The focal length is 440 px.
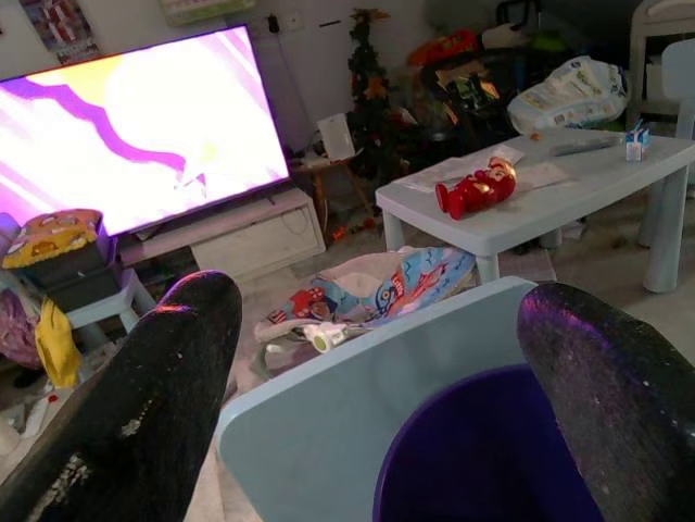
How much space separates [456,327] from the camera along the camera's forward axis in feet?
1.495

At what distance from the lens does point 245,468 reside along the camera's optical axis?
1.335 ft

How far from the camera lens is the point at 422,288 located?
105.9 cm

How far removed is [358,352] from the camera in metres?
0.426

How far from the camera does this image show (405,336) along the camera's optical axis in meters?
0.439

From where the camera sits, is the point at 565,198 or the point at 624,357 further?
the point at 565,198

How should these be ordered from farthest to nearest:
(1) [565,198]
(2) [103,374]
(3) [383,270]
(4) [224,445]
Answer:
(3) [383,270]
(1) [565,198]
(4) [224,445]
(2) [103,374]

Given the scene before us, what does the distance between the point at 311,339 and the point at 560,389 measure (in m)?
0.992

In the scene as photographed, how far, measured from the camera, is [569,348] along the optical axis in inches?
3.25

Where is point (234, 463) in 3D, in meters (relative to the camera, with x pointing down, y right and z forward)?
(0.185, -0.106, 0.403)

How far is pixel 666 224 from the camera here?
47.91 inches

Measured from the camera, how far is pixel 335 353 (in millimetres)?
430

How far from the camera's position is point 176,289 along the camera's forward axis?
0.088 meters

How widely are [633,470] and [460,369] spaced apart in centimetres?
41.5

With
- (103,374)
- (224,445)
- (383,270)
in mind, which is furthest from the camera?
(383,270)

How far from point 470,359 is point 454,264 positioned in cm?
57.7

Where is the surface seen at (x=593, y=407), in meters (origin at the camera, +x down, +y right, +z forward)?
(0.025, 0.041, 0.074)

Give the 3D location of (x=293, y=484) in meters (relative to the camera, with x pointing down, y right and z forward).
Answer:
(0.215, -0.055, 0.425)

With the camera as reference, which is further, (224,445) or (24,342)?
(24,342)

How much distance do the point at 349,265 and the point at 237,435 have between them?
1009mm

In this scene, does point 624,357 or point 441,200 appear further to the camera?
point 441,200

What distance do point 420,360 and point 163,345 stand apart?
1.322 ft

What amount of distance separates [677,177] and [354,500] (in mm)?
1187
